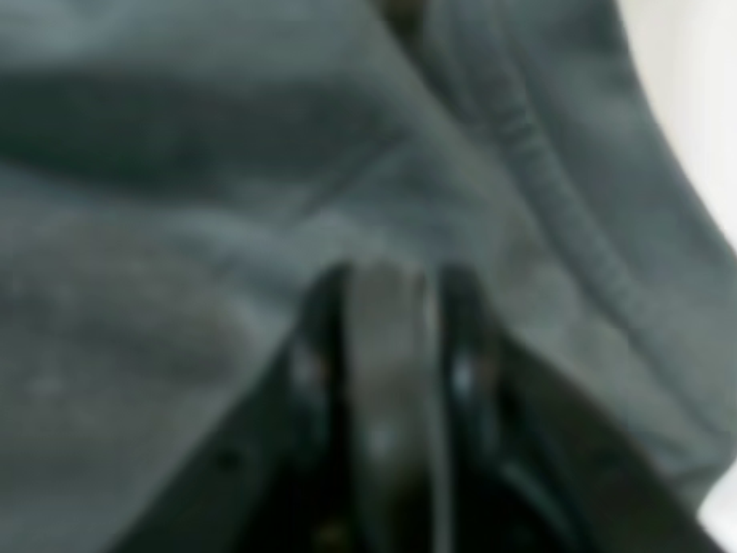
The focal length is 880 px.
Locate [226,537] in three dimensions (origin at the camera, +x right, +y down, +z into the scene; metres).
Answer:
(-0.012, 0.022, 0.073)

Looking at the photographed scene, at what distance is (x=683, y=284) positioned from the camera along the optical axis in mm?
157

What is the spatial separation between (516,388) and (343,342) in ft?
0.07

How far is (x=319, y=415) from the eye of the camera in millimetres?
91

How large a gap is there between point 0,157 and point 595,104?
0.10 m

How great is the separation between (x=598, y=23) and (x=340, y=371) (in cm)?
9.8

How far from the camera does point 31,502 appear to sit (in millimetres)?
142

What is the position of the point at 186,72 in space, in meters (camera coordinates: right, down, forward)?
(-0.029, -0.033, 0.152)

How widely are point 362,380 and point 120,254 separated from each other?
2.87 inches

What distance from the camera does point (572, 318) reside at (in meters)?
0.16

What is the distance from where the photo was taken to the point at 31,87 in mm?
152

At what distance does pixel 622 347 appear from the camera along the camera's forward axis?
15.5cm

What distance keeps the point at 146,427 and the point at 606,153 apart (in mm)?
93

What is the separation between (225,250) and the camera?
0.504ft

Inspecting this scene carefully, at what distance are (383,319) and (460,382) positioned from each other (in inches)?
0.44

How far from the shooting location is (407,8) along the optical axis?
16.5cm

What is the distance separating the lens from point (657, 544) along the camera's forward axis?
0.07m

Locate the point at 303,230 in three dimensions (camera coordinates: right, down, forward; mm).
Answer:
(-11, -7, 155)
